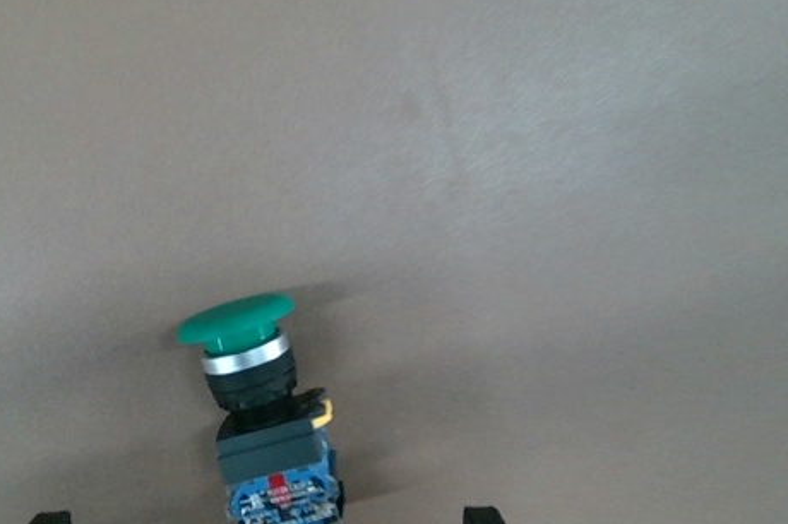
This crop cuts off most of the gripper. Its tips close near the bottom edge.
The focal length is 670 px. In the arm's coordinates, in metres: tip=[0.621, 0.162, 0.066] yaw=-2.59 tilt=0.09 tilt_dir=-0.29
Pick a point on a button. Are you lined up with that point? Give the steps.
Button: at (269, 442)
Where the gripper would land: (284, 466)
Offset right in the image ≈ -0.004 m
Offset up in the image ≈ 0.007 m
Image right, in the arm's axes = (cos(yaw), sin(yaw)) = (cos(-2.59), sin(-2.59)) = (-0.852, -0.524)
Image up, in the arm's axes = (-sin(yaw), cos(yaw)) = (0.524, -0.852)
Move = offset right * image right + offset up * image up = -0.004 * (-0.852, -0.524) + 0.007 * (0.524, -0.852) = (0.007, -0.004) m
Goal = tip + move = (0.621, 0.162) + (0.007, -0.004) = (0.628, 0.158) m
Distance to move = sqrt(0.007^2 + (-0.004)^2) = 0.008 m
Lined up (within 0.02 m)? 0.008 < 0.02, so yes
